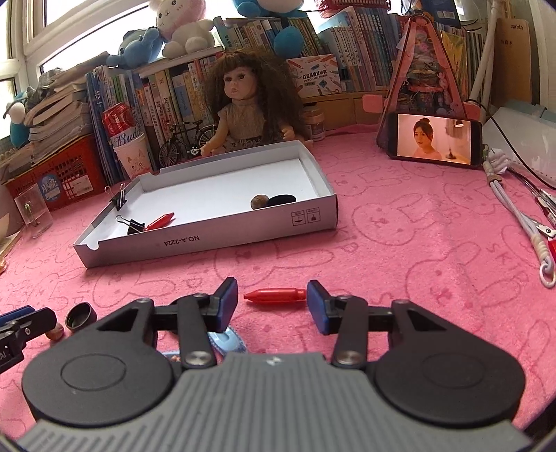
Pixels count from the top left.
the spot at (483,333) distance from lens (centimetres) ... 12
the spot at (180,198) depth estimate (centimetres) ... 38
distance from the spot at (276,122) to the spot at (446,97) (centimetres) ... 32
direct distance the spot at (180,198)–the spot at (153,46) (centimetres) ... 46
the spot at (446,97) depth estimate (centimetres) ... 34
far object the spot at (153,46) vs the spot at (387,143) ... spot at (153,46)
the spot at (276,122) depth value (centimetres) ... 47
